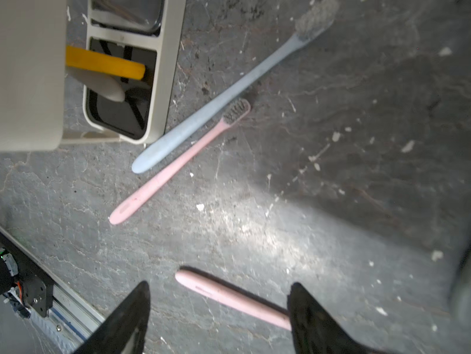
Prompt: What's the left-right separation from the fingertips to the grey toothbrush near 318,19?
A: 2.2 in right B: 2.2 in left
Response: A: 2.2 in right

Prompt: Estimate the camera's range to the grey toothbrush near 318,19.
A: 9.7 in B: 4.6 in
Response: B: 4.6 in

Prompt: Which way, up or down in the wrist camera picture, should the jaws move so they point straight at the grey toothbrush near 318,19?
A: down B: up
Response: B: up

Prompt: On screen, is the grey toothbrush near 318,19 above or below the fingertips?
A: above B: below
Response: A: above

